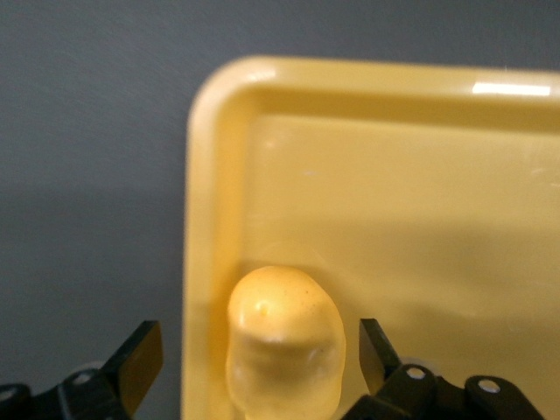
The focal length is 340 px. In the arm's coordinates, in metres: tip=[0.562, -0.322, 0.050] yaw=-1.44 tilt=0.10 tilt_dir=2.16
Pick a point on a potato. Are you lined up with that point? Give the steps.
Potato: at (285, 337)
Going straight down, the gripper lands at: (263, 335)
Offset right in the picture ≈ 0.012 m
Offset up in the picture ≈ -0.001 m
Picture right, in the arm's axes = (cos(yaw), sin(yaw)) = (cos(-1.44), sin(-1.44)) = (0.130, -0.991)
Picture up, in the arm's axes = (-sin(yaw), cos(yaw)) = (0.991, 0.130)
Move = offset right × picture right + offset up × picture up = 0.012 × (0.130, -0.991) + (-0.001) × (0.991, 0.130) = (0.001, -0.012) m
New position = tip + move = (0.562, -0.322) + (0.001, -0.012) = (0.563, -0.334) m
Length of the move = √(0.001² + (-0.012)²) = 0.012 m
Lined up (within 0.02 m)? 0.012 < 0.02, so yes
